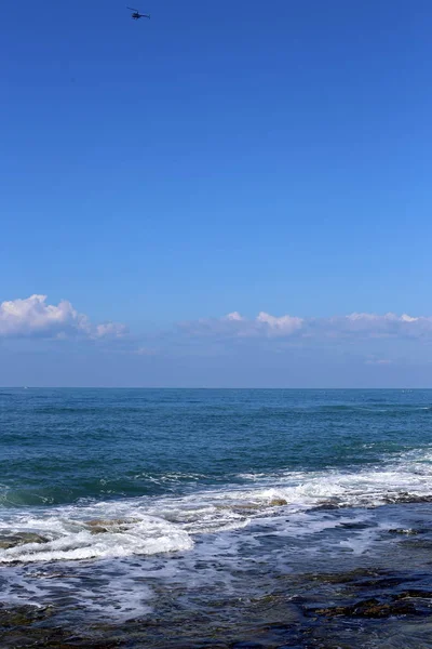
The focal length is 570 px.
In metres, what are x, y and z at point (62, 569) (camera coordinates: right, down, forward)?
(-3.39, 5.39, 12.60)

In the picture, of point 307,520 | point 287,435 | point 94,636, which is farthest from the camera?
point 287,435

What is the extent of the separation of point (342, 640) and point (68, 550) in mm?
7861

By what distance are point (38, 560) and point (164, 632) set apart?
546cm

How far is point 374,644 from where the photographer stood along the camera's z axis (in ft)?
28.0

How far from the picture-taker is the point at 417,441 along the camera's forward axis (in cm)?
4303

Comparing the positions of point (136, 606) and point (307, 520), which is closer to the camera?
point (136, 606)

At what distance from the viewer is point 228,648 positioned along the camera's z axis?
8.30m

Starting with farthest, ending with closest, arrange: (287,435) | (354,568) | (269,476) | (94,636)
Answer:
(287,435) > (269,476) > (354,568) > (94,636)

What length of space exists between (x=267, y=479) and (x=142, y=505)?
7.45 metres

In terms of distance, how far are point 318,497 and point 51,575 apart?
12133mm

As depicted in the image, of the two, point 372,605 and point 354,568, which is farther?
point 354,568

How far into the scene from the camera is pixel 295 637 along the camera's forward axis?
8719 mm

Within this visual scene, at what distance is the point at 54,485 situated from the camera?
23.6 meters

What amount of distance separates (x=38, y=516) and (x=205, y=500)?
19.6 ft

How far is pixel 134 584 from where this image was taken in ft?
37.7

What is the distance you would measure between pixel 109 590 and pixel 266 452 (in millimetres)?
24109

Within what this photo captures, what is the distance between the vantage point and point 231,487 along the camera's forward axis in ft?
78.7

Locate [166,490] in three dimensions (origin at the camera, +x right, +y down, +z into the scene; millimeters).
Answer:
(-2001, 6751, 23297)

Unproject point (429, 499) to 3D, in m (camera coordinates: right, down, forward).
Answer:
(7.82, 6.39, 20.97)

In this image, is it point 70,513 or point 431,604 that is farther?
point 70,513

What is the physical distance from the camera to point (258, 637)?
28.5 feet

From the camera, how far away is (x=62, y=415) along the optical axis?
5981 centimetres
